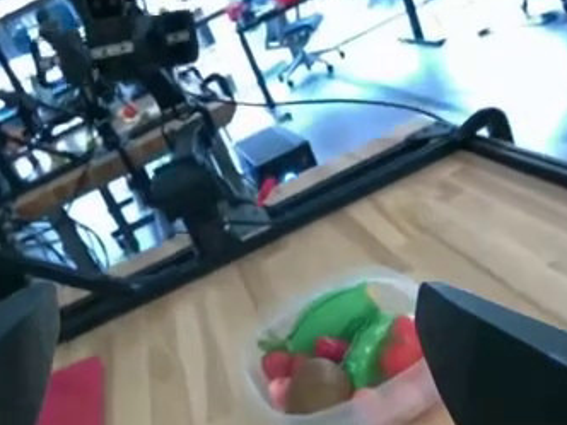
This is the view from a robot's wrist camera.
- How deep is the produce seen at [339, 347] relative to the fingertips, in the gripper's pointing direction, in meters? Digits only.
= 0.297
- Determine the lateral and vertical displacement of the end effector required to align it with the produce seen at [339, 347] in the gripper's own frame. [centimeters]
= right 10.3, then down 21.0
